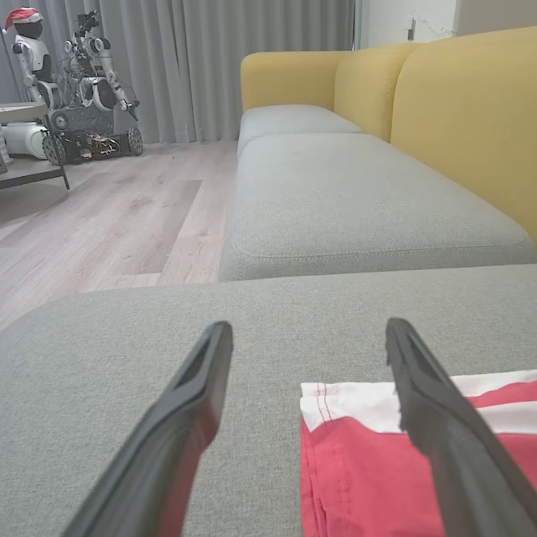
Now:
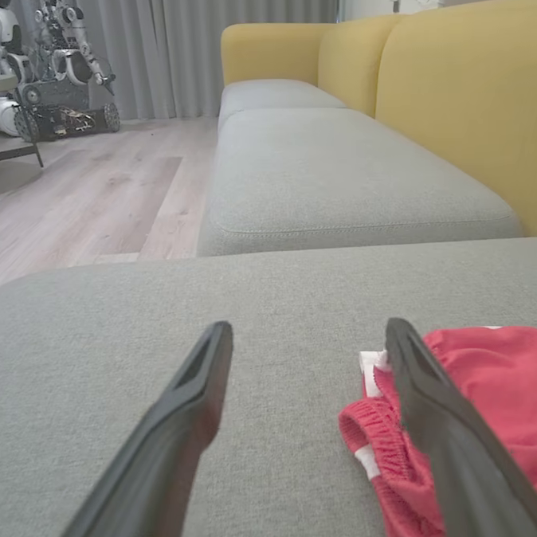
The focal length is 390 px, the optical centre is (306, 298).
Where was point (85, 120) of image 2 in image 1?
[110, 144]
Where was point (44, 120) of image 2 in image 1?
[70, 144]
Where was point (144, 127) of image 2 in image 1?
[166, 151]
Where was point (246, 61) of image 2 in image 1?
[265, 88]
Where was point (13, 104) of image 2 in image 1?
[42, 129]
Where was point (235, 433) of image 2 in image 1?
[262, 454]
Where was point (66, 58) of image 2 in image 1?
[93, 86]
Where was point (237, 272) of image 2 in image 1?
[260, 298]
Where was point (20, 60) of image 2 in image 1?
[49, 87]
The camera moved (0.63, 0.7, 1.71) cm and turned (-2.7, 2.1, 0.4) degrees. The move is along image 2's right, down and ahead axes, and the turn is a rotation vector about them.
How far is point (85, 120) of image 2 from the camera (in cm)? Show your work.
Match in image 1: (110, 144)
Lens distortion: small
Without the rotation = (110, 144) rotated by (2.7, -2.1, -0.4) degrees = (86, 121)
Disparity in x = 86 - 85 = 1 px, too small to triangulate
Estimated depth ≈ 275.0 cm
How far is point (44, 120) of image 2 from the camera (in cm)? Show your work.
Match in image 1: (70, 144)
Lens distortion: too large to triangulate
Estimated depth ≈ 262.1 cm
